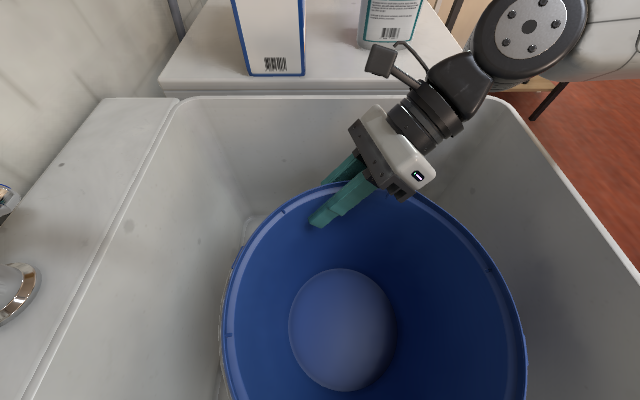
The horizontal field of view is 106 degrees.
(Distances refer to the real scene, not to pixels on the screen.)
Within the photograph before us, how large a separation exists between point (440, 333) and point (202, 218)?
390 mm

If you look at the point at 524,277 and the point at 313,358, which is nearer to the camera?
the point at 524,277

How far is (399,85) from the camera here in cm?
41.4

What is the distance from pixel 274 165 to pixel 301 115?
12.3cm

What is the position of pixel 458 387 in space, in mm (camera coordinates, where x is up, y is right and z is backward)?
(-196, 145, -252)

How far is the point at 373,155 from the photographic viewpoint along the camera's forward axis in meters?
0.260

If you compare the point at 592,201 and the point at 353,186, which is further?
the point at 592,201

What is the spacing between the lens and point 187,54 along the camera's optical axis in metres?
0.443

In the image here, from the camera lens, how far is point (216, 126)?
390mm

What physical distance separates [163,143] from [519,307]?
0.516 m

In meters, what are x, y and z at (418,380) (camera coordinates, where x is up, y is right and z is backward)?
(-0.238, 0.130, -0.318)

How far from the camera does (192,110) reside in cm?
36.0

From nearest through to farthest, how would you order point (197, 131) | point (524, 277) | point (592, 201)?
point (524, 277) < point (197, 131) < point (592, 201)

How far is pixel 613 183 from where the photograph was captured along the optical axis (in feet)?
4.505

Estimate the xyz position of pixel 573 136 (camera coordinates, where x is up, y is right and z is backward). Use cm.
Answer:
(41.9, 167.3, -159.1)

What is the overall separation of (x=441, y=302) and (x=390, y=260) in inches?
3.93

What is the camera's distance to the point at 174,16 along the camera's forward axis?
19.39 inches

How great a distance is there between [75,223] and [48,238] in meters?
0.023

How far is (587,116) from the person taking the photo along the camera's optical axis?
1.709 m

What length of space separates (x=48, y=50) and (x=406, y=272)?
55.5 cm

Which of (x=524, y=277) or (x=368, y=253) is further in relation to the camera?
(x=368, y=253)

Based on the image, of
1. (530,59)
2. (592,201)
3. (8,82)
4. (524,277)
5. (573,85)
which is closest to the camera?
(530,59)

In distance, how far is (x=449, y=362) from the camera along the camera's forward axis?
28.6 centimetres
